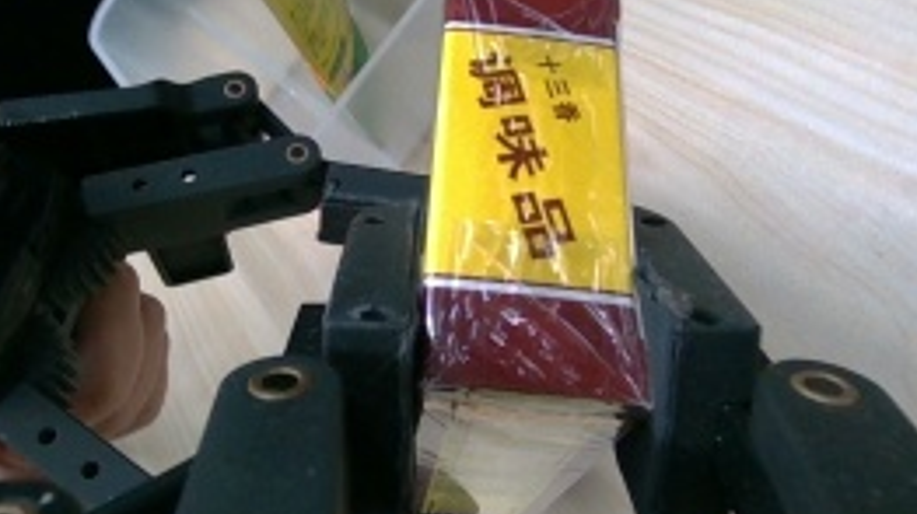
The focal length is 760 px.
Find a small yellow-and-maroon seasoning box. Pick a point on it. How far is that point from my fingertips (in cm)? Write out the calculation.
Where the fingertips would meet: at (490, 247), depth: about 11.2 cm
Small yellow-and-maroon seasoning box: at (537, 351), depth: about 7.8 cm
Ahead = object depth - fingertip depth = 7.8 - 11.2 = -3.4 cm
Right of the fingertips: about 0.2 cm
Down from the fingertips: about 0.9 cm
Straight-line distance = sqrt(ahead^2 + right^2 + down^2) = sqrt((-3.4)^2 + 0.2^2 + 0.9^2) = 3.5 cm
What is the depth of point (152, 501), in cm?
6.5
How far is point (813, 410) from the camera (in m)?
0.065
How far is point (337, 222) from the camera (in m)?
0.169
